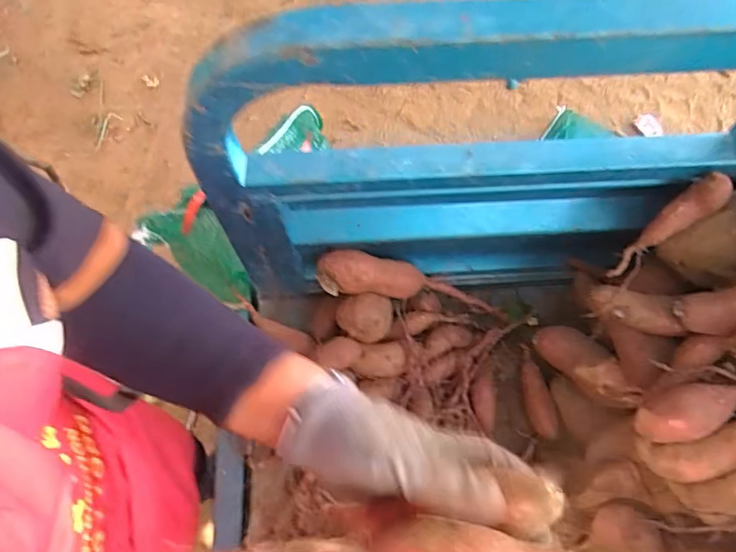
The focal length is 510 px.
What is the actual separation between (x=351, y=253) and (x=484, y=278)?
0.225 m

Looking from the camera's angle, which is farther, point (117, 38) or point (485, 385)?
point (117, 38)

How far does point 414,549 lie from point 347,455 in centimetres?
6.3

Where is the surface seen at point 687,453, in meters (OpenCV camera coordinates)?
(0.306, 0.170, 0.490)

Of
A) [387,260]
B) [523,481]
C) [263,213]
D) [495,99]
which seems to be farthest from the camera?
[495,99]

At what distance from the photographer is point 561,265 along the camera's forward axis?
0.739 meters

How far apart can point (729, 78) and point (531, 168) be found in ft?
5.282

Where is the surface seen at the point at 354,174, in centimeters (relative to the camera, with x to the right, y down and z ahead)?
(-1.3, -9.7, 48.8)

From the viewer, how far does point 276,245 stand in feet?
1.979

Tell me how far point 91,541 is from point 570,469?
52.9 cm

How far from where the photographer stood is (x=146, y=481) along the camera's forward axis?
481mm

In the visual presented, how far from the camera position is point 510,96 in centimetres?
183.2

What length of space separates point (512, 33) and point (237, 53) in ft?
0.628

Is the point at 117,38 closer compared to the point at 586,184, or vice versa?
the point at 586,184

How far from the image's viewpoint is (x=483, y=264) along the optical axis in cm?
72.2

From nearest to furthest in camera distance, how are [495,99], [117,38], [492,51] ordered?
[492,51], [495,99], [117,38]

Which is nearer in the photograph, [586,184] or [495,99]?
[586,184]

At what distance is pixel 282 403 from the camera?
328 mm

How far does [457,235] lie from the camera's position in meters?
0.618

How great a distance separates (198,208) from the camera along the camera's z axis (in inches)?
21.50

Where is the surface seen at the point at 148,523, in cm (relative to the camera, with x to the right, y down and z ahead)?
(-19.6, 22.0, 45.7)

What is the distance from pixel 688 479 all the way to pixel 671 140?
0.328 meters

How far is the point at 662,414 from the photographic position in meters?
0.493
